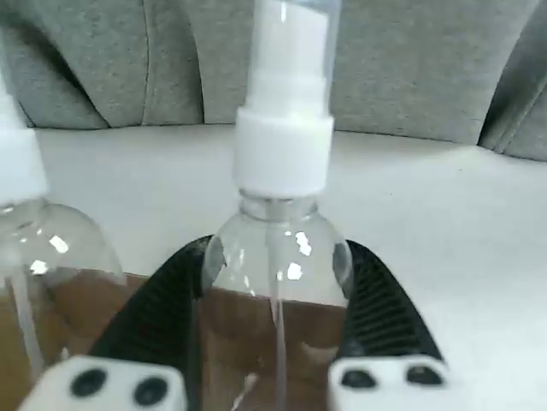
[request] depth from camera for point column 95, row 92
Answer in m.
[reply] The camera is separated from point column 95, row 92 by 0.339 meters.
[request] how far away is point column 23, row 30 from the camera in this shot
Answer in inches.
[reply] Seen from the camera, point column 23, row 30 lies at a depth of 12.4 inches.
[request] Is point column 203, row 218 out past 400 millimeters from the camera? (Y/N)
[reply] N
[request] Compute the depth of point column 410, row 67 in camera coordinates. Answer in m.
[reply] The camera sees point column 410, row 67 at a depth of 0.252 meters.
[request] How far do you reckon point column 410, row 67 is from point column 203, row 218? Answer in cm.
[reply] The actual distance between point column 410, row 67 and point column 203, row 218 is close to 17.4 centimeters.
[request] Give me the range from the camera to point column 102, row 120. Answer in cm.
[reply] From the viewpoint of this photo, point column 102, row 120 is 37.3 centimeters away.
